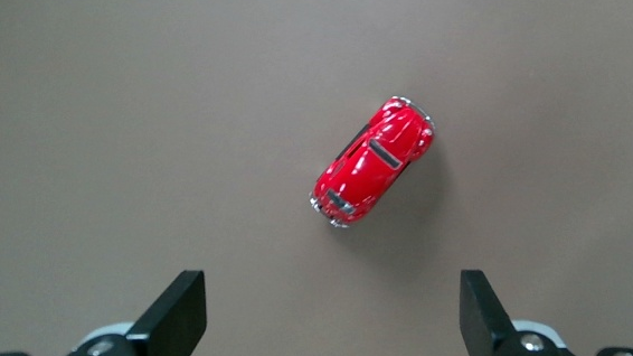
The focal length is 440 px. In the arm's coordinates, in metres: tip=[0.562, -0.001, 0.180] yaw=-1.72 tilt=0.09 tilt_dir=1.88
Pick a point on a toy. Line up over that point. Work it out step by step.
Toy: pixel (372, 161)
Spot straight below the gripper: (361, 184)
Offset right in the picture ≈ 0.009 m
Offset up in the picture ≈ 0.015 m
Picture right, in the arm's axes = (cos(yaw), sin(yaw)) = (cos(-1.72), sin(-1.72)) = (-0.149, -0.989)
Picture up, in the arm's axes = (-sin(yaw), cos(yaw)) = (0.989, -0.149)
Move = offset right × picture right + offset up × picture up = 0.009 × (-0.149, -0.989) + 0.015 × (0.989, -0.149) = (0.013, -0.011) m
Target = tip + move = (0.562, -0.001) + (0.013, -0.011) = (0.575, -0.012) m
Distance to move = √(0.013² + (-0.011)²) = 0.017 m
Lined up before moving (within 0.02 m)? 0.017 < 0.02, so yes
